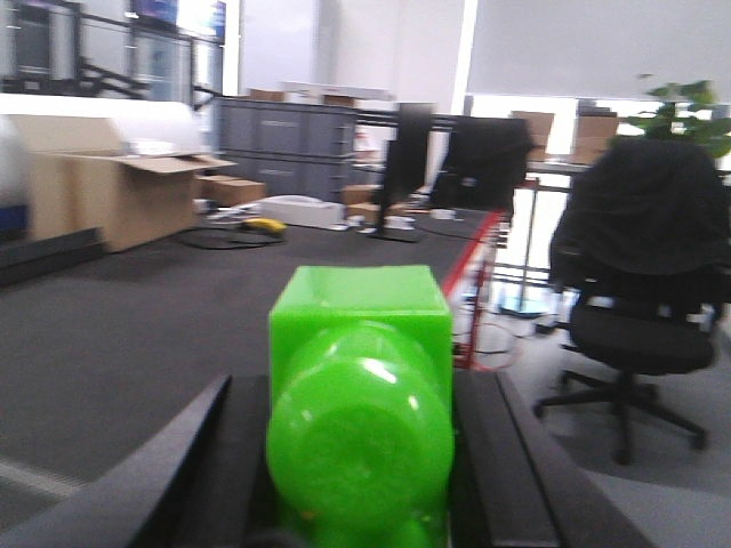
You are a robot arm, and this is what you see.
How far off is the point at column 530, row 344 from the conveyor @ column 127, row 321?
232.8 centimetres

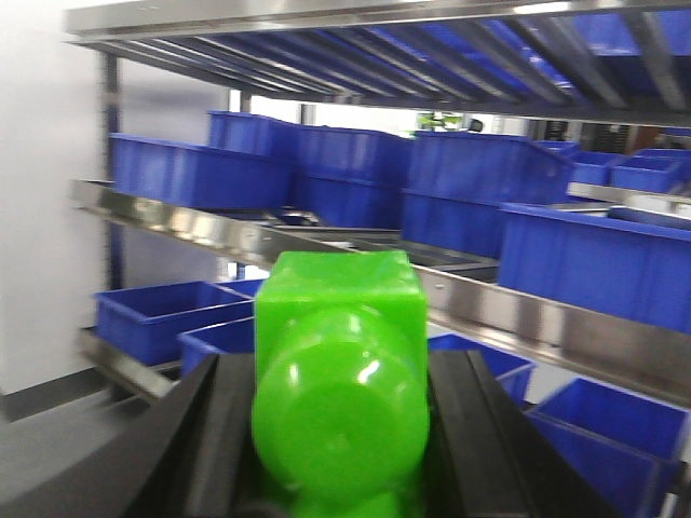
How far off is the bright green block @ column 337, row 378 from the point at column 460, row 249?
134.0 centimetres

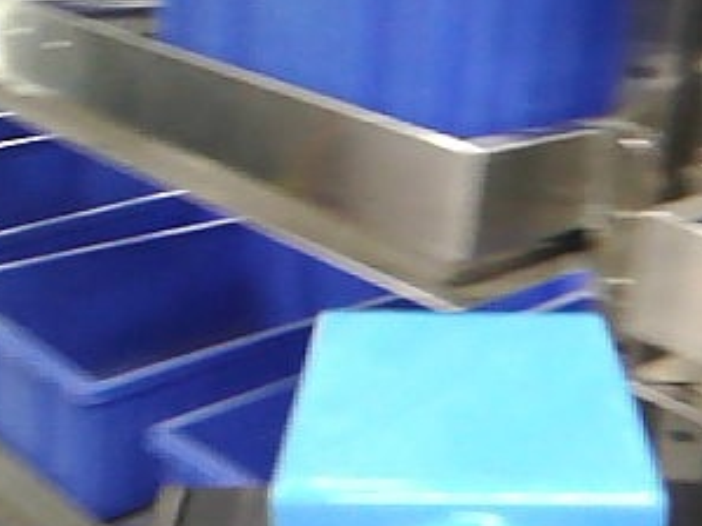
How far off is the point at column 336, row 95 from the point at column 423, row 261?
13.0 centimetres

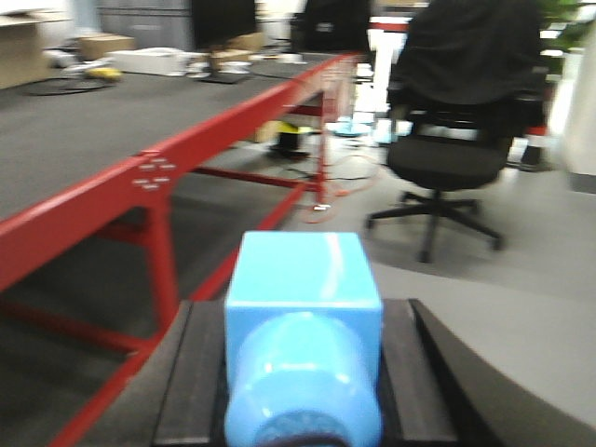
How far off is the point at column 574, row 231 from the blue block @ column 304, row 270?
244.5 centimetres

